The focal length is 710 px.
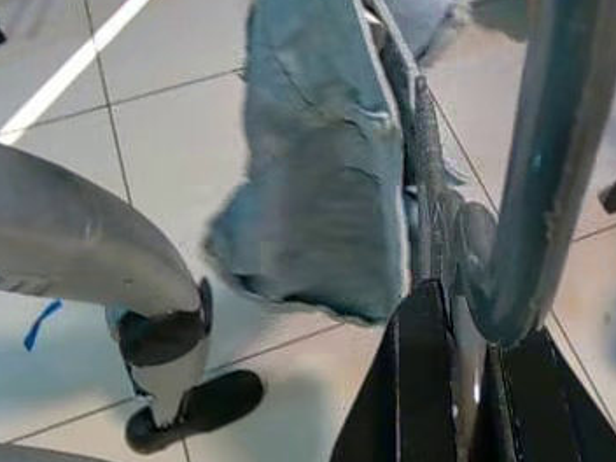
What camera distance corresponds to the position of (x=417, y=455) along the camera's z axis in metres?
0.069

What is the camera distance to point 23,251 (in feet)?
1.630

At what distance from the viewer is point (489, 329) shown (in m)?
0.071

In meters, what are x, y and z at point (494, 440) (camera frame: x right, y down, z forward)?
(0.019, 0.022, 0.072)

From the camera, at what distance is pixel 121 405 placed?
100.4 centimetres

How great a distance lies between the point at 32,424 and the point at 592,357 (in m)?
0.761

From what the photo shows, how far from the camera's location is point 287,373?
0.981m

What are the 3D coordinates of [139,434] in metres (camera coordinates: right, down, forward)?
(-0.209, 0.255, 0.936)

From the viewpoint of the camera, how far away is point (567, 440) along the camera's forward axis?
70mm

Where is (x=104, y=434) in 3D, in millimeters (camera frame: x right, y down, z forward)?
(-264, 267, 983)

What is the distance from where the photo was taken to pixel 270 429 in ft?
3.096

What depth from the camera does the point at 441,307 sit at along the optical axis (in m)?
0.088

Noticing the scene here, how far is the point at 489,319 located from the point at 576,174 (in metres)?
0.017

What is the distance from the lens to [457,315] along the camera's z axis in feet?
0.278
